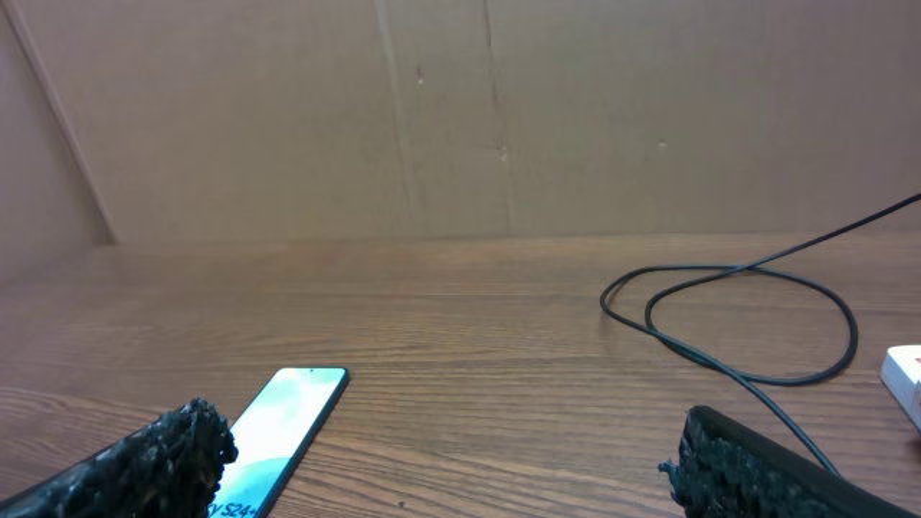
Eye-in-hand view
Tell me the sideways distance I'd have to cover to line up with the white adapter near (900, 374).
right: 28.6 cm
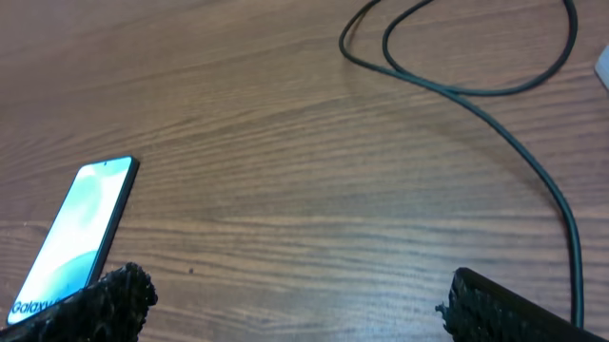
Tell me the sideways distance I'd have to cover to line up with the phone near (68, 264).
left: 20.3 cm
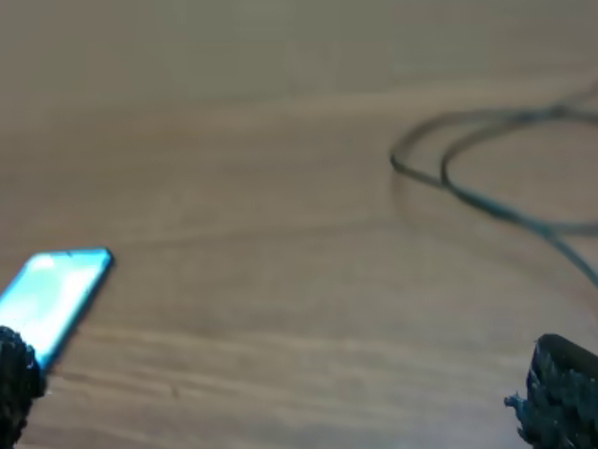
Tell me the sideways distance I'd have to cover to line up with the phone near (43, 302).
left: 17.7 cm
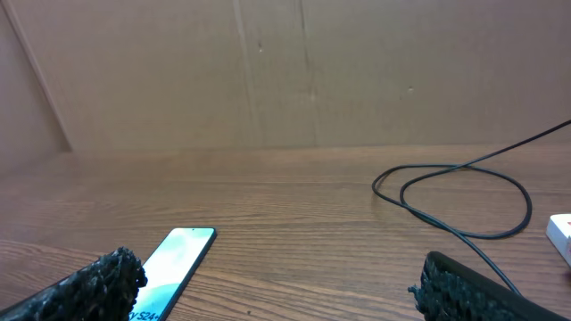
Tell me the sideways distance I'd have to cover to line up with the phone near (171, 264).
left: 14.5 cm
